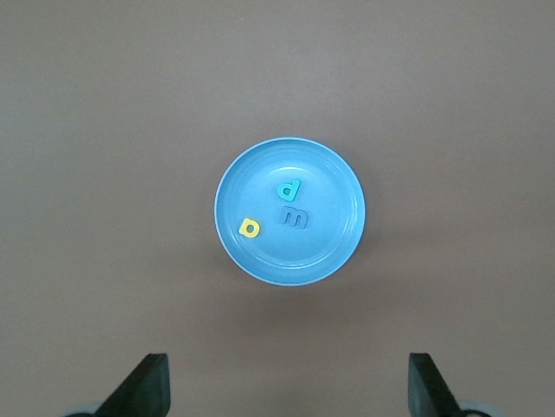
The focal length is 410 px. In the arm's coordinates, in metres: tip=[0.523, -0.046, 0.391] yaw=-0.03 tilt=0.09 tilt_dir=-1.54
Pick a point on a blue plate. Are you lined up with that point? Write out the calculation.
Blue plate: pixel (290, 211)
Going straight down, the gripper lands at: (306, 203)
Offset right in the picture ~ -0.023 m
Offset up in the picture ~ -0.011 m
Picture right, in the arm's axes = (cos(yaw), sin(yaw)) = (cos(-0.03), sin(-0.03)) = (1.000, -0.030)
Picture up, in the arm's axes = (-sin(yaw), cos(yaw)) = (0.030, 1.000)
Move = offset right * picture right + offset up * picture up = -0.023 * (1.000, -0.030) + (-0.011) * (0.030, 1.000) = (-0.023, -0.010) m
Target = tip + move = (0.523, -0.046) + (-0.023, -0.010) = (0.500, -0.056) m
Length of the move = sqrt((-0.023)**2 + (-0.010)**2) = 0.025 m
Lined up (within 0.02 m)? 0.025 >= 0.02, so no
